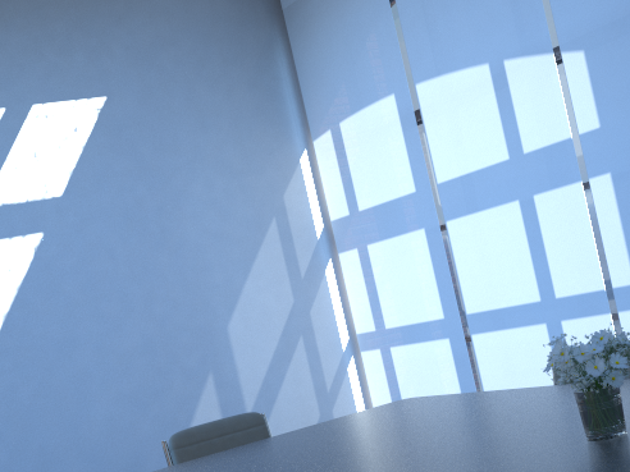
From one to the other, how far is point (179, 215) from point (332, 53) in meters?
1.58

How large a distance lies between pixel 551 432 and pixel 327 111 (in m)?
5.28

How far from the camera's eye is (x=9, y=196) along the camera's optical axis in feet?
24.3

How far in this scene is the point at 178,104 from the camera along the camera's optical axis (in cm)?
821

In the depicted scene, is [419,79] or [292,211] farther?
[292,211]

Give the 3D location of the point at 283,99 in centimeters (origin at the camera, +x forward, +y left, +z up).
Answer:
(869, 24, 102)

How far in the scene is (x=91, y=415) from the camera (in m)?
7.43

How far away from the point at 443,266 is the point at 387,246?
1.96 feet

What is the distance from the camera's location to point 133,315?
7730mm

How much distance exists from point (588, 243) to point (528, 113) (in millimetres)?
847

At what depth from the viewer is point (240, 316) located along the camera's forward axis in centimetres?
816

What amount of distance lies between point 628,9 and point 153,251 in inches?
137

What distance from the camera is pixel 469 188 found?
728 centimetres

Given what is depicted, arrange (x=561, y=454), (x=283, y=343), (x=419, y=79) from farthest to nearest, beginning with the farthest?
(x=283, y=343)
(x=419, y=79)
(x=561, y=454)

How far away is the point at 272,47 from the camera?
871 centimetres

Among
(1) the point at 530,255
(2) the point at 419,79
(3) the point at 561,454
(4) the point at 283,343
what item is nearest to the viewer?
(3) the point at 561,454

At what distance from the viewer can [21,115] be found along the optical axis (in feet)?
24.8

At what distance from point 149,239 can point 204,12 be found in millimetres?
1773

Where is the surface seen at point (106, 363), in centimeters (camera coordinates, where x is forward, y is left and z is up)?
(756, 141, -86)

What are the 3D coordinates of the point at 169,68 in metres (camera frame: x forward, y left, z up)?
(8.22, 1.04, 1.19)

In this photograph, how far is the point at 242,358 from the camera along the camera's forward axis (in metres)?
8.12

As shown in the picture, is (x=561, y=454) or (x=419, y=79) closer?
(x=561, y=454)
